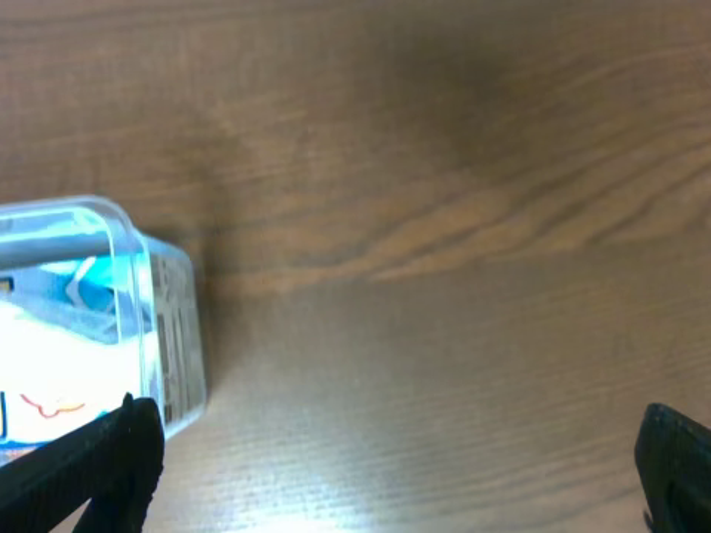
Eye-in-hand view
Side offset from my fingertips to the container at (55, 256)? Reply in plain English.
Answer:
It comes to 201 millimetres left.
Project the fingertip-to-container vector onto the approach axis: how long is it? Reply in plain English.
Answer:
The container: 181 millimetres.
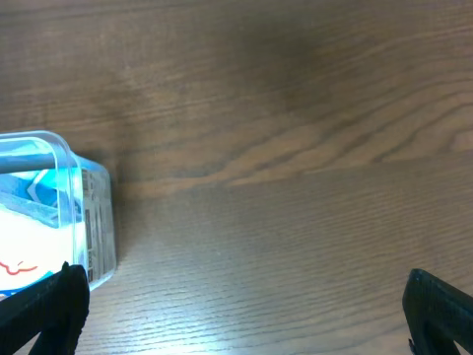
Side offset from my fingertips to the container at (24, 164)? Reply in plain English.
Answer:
It comes to 190 millimetres left.
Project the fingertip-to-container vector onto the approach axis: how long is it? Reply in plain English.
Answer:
The container: 177 millimetres.
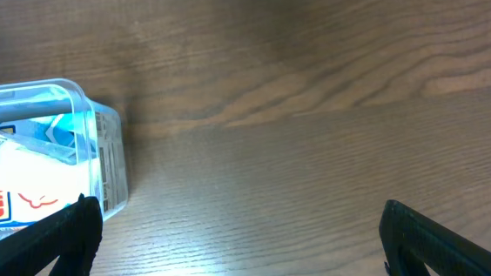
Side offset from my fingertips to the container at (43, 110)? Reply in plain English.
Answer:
It comes to 193 millimetres left.
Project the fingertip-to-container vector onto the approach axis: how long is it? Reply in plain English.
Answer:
The container: 178 millimetres.
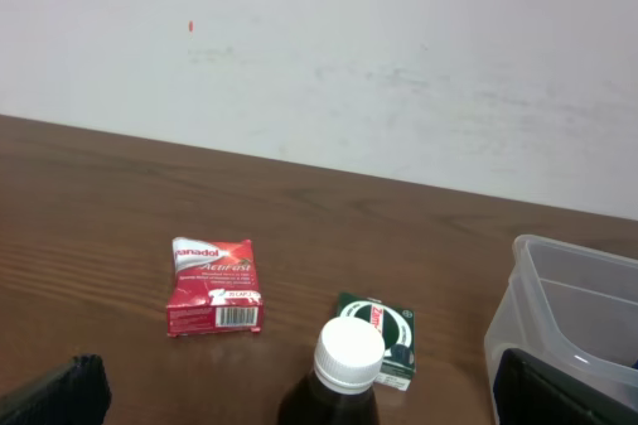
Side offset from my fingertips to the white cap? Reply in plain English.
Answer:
It comes to 25 millimetres right.
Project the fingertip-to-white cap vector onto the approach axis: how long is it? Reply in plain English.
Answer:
The white cap: 62 millimetres.
